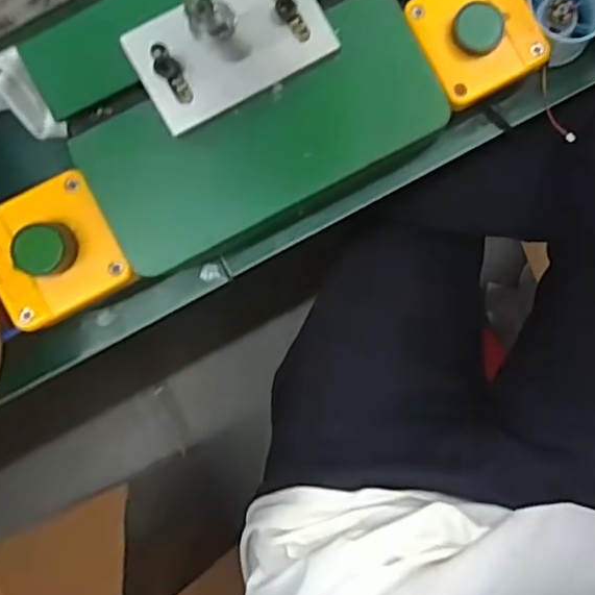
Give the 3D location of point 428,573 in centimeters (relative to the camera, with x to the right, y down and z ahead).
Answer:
(9.5, 18.2, 46.1)

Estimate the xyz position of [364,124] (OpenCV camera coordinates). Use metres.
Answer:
(0.037, -0.094, 0.337)

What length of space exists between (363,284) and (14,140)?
29.9 centimetres

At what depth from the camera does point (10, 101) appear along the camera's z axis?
1.383 feet

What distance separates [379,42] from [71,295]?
0.703 ft

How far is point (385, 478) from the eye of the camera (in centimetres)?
58.7

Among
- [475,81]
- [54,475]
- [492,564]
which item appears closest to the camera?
[475,81]

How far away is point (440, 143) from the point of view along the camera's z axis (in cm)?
39.7

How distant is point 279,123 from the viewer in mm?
348

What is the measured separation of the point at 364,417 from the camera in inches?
23.95

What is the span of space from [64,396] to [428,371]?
2.646 feet

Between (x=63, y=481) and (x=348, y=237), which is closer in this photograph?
(x=348, y=237)

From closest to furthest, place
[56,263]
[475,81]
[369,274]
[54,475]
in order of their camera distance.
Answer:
[475,81] → [56,263] → [369,274] → [54,475]

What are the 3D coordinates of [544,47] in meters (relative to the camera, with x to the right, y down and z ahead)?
(0.140, -0.141, 0.325)

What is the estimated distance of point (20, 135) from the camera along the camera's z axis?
1.425ft

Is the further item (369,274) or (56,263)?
(369,274)

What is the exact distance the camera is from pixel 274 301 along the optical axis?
123.2 cm

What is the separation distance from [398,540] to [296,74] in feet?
1.09

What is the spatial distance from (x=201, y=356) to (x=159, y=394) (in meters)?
0.09

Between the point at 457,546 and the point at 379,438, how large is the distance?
14.9cm

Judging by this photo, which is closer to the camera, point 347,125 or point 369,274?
point 347,125

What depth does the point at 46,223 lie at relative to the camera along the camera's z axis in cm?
37.2

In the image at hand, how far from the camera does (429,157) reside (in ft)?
1.32
